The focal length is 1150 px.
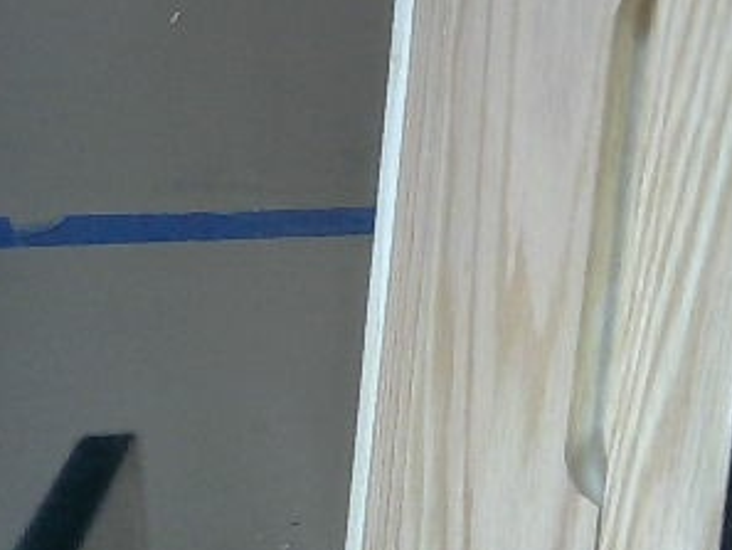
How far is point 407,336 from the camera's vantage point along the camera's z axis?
375mm

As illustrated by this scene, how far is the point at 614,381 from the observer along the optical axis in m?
0.26

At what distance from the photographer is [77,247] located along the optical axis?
1.224 ft

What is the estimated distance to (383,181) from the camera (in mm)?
400

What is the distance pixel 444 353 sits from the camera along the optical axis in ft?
1.15

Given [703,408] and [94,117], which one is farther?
[94,117]

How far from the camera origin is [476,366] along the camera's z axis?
0.33m

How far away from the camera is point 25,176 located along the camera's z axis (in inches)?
14.31

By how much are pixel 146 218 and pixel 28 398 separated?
0.07 metres

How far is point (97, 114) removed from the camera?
0.37 metres

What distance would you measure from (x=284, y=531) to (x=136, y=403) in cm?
7.2

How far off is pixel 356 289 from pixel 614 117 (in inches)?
6.28

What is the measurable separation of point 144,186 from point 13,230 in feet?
0.14

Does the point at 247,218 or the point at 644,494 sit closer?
the point at 644,494

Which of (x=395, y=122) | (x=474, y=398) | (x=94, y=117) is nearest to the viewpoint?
(x=474, y=398)

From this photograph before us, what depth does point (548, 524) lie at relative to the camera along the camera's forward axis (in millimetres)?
292

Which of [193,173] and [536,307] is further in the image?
[193,173]

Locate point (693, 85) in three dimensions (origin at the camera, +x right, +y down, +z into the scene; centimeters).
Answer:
(6.9, -4.0, 23.8)

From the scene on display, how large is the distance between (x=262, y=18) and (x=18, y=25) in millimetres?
77

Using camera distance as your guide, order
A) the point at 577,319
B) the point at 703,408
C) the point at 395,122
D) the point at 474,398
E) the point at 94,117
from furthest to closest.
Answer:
the point at 395,122 → the point at 94,117 → the point at 474,398 → the point at 577,319 → the point at 703,408

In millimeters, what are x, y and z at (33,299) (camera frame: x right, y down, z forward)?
(-105, 7, 371)

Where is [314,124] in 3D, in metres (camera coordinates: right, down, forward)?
(-0.018, -0.051, 0.392)

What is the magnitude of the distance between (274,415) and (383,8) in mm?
146
